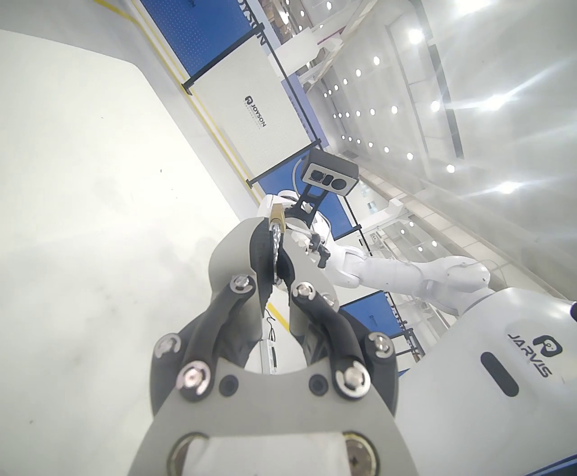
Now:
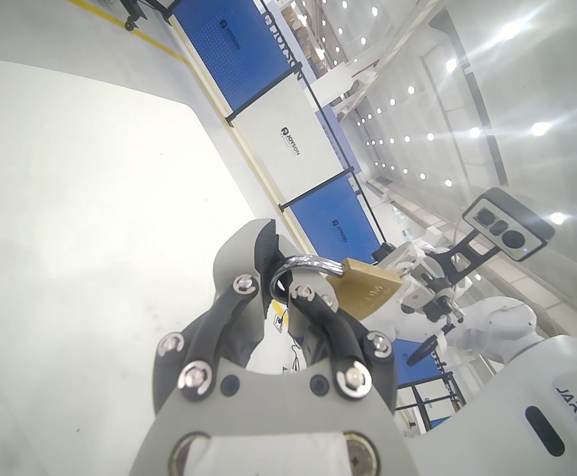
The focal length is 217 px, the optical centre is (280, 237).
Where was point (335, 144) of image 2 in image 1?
[302, 115]
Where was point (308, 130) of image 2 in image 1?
[273, 99]
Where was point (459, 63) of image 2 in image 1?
[423, 34]
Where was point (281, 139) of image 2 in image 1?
[246, 109]
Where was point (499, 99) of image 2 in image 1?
[459, 73]
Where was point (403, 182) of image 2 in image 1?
[368, 156]
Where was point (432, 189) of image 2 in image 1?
[395, 163]
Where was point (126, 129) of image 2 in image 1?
[57, 88]
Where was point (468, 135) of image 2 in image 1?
[428, 108]
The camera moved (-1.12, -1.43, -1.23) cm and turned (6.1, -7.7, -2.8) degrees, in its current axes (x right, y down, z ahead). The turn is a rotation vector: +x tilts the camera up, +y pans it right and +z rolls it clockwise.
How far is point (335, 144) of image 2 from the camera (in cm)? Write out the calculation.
Same point in image 1: (302, 115)
Lens distortion: small
With the camera's turn undone = (302, 115) rotated by (-6.1, 7.7, 2.8) degrees = (335, 143)
Disparity in y = 143 - 144 = -1 px, too small to triangulate
Depth: about 287.2 cm
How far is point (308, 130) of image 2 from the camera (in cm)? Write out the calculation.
Same point in image 1: (273, 99)
Lens distortion: small
With the camera's turn undone = (273, 99) rotated by (-6.1, 7.7, 2.8) degrees = (308, 129)
Disparity in y = 129 - 130 = -1 px, too small to triangulate
Depth: about 282.8 cm
